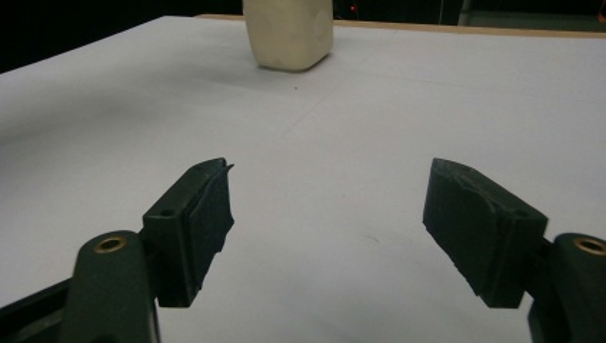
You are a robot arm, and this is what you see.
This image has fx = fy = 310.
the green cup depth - Not in view.
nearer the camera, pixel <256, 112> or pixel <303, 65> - Pixel <256, 112>.
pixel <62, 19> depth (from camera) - 25.5 in.
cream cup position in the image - <287, 33>
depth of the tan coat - Tan coat not visible.
